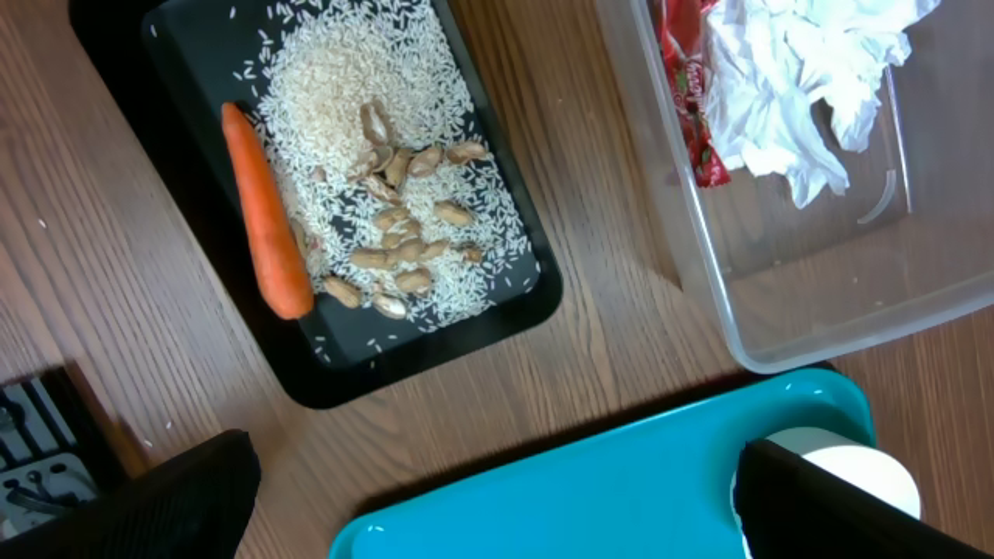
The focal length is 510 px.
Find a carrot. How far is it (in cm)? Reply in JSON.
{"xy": [281, 277], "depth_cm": 30.9}
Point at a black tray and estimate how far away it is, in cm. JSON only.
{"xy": [171, 106], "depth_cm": 30.0}
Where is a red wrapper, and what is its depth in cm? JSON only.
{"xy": [681, 22], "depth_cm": 27.1}
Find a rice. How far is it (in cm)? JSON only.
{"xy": [367, 55], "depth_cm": 29.7}
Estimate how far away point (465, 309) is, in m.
0.342
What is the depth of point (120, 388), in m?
0.352
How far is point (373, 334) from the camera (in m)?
0.347
